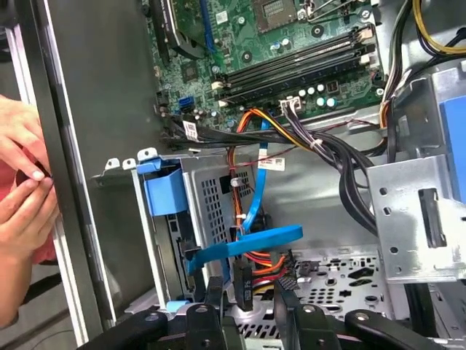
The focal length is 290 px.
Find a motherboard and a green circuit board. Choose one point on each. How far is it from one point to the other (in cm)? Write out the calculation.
Motherboard: at (230, 56), depth ≈ 31.8 cm
Green circuit board: at (240, 34), depth ≈ 31.0 cm
Difference across the image ≈ 2.4 cm
Depth difference = 31.8 - 31.0 = 0.8 cm
Distance = √(difference across the image² + depth difference²) = √(2.4² + 0.8²) = 2.5 cm
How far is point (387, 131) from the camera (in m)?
0.209
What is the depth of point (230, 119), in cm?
32.2
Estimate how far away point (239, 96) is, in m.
0.294
